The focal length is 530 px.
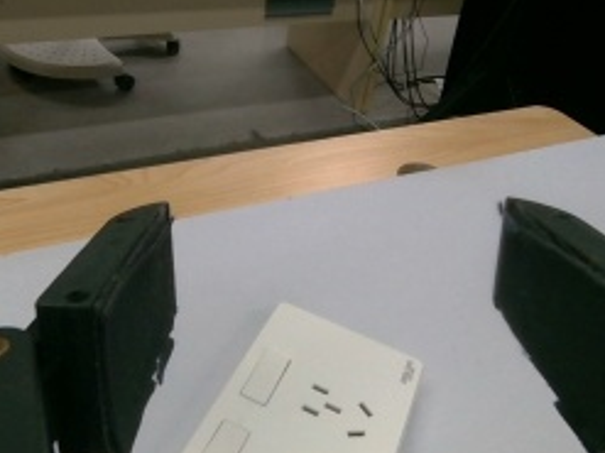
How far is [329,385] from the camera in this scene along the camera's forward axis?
26.5 centimetres

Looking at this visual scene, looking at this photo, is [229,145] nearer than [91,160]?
No

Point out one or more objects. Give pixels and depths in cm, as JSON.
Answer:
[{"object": "strip", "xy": [302, 415], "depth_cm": 25.1}]

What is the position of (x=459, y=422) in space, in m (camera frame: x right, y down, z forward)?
(0.082, 0.103, 0.288)

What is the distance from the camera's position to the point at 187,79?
1.86 m

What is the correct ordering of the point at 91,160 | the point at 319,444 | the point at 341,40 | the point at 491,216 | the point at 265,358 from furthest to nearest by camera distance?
the point at 341,40
the point at 91,160
the point at 491,216
the point at 265,358
the point at 319,444

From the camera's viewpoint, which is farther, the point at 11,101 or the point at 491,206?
the point at 11,101

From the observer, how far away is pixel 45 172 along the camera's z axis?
139.2 centimetres

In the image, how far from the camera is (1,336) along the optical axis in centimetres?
6.6

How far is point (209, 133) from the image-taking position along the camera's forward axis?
1615mm

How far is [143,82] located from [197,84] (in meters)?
0.19

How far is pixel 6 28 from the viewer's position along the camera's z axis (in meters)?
1.19

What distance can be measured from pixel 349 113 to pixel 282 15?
1.535 ft

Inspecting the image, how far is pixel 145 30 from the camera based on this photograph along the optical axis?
1.32 metres

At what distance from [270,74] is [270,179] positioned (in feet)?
5.23

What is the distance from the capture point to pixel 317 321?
29.3 cm

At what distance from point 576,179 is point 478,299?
7.94 inches

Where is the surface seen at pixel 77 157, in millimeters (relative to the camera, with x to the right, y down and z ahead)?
(-628, -192, 1450)
